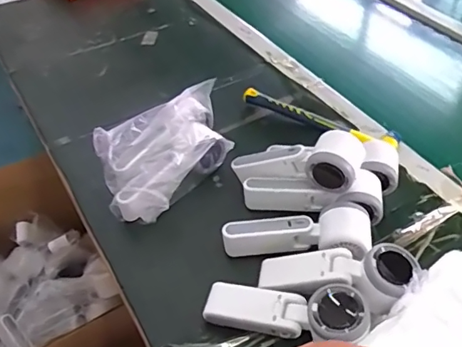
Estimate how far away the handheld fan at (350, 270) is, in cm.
50.5
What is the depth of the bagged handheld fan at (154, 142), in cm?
64.4
